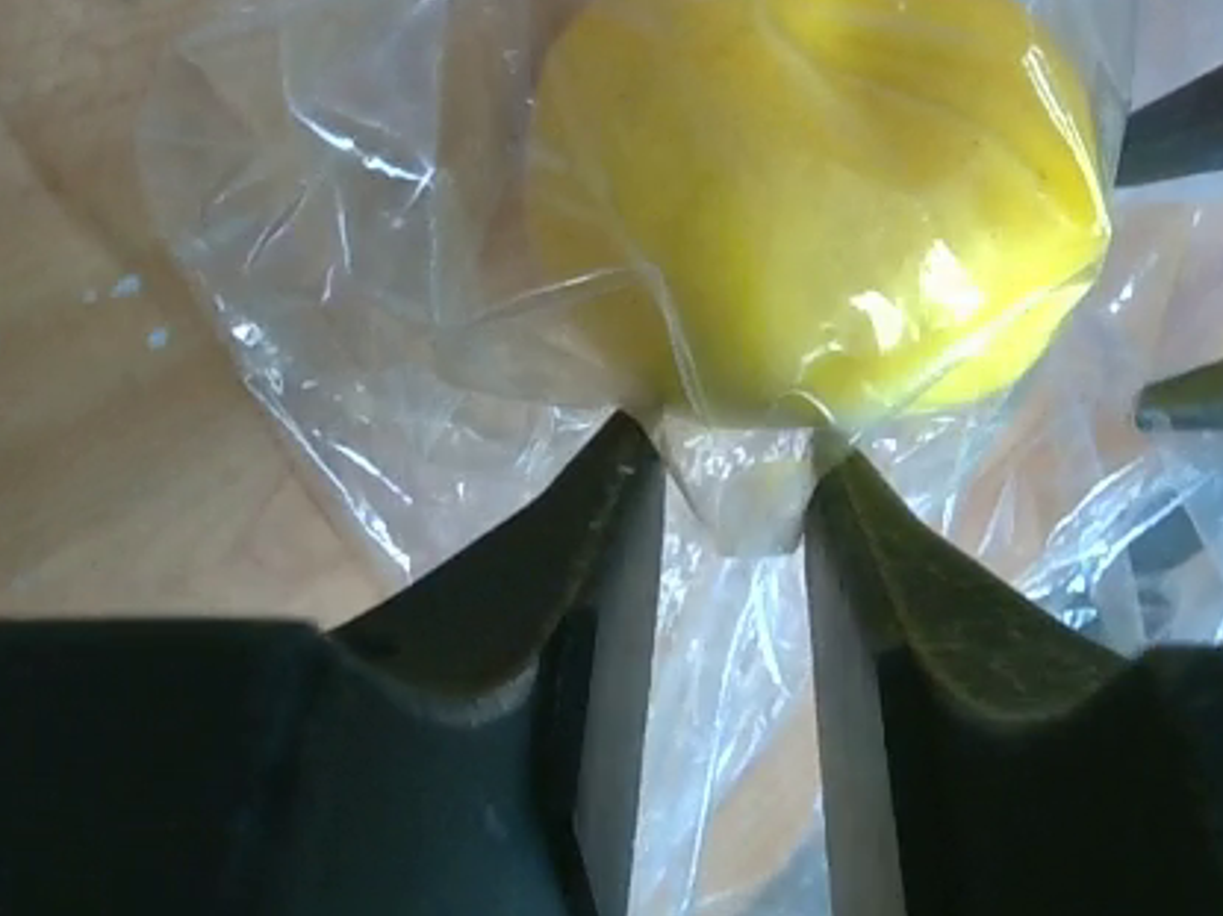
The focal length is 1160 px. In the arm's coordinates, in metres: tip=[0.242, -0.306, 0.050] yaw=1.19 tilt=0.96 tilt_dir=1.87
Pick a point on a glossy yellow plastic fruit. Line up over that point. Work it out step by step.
Glossy yellow plastic fruit: pixel (814, 184)
Where the gripper would land: (523, 349)
Offset right in the image ≈ 0.003 m
Offset up in the image ≈ 0.035 m
Image right, in the arm's axes = (cos(yaw), sin(yaw)) = (cos(1.19), sin(1.19)) = (0.372, 0.928)
Image up, in the arm's axes = (-sin(yaw), cos(yaw)) = (-0.928, 0.372)
Move = offset right × image right + offset up × image up = 0.003 × (0.372, 0.928) + 0.035 × (-0.928, 0.372) = (-0.031, 0.016) m
Target = tip + move = (0.242, -0.306) + (-0.031, 0.016) = (0.211, -0.290) m
Distance to move = √((-0.031)² + 0.016²) = 0.035 m
Lined up before moving (within 0.02 m)? 0.035 ≥ 0.02, so no
